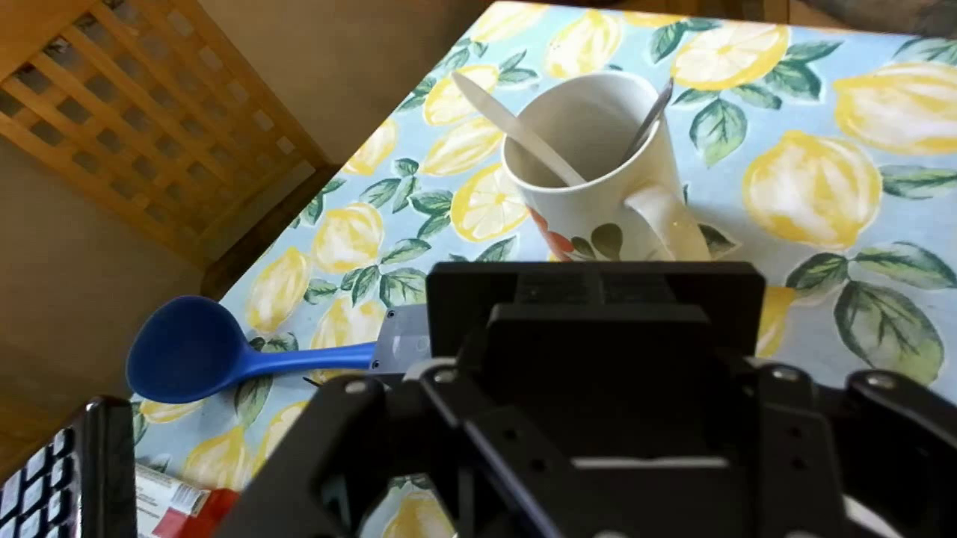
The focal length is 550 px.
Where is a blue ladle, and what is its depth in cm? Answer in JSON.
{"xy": [191, 357], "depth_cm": 43.4}
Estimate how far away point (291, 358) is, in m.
0.40
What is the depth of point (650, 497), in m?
0.09
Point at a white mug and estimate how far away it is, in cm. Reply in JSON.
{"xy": [616, 217], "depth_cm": 27.0}
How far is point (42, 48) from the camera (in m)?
0.86
